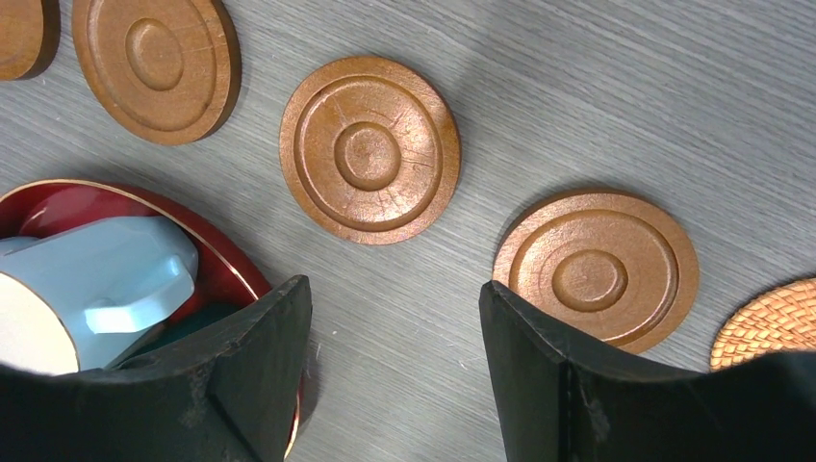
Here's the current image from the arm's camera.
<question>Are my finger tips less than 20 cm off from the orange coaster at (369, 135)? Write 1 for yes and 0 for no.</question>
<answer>1</answer>
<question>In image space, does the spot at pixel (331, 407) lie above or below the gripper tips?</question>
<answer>Below</answer>
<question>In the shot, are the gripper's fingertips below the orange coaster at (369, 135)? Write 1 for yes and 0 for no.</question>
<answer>1</answer>
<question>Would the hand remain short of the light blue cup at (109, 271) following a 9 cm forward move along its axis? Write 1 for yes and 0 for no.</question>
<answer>0</answer>
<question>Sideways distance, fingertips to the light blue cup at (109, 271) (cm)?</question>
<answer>Left: 16 cm</answer>
